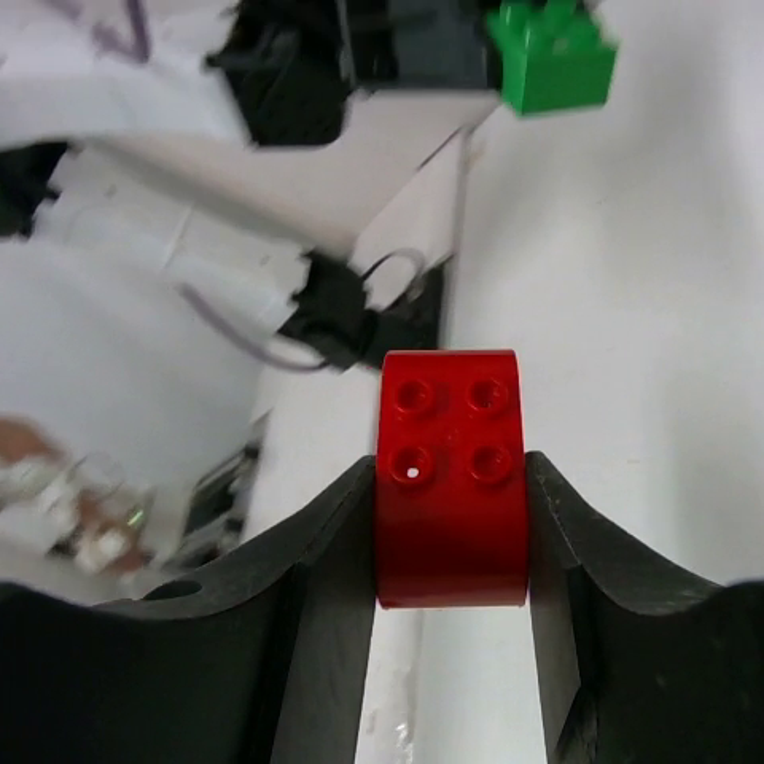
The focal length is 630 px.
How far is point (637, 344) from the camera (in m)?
0.402
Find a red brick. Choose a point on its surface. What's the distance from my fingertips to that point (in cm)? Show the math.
Where the fingertips would meet: pixel (455, 468), depth ≈ 14.9 cm
Red brick: pixel (451, 510), depth ≈ 12.9 cm
Ahead = object depth − fingertip depth = 12.9 − 14.9 = -2.0 cm
Right of the fingertips ≈ 0.0 cm
Down from the fingertips ≈ 0.6 cm
Total distance = √(ahead² + right² + down²) = √((-2.0)² + 0.0² + 0.6²) = 2.1 cm
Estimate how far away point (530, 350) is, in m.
0.496
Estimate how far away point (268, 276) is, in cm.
52.9
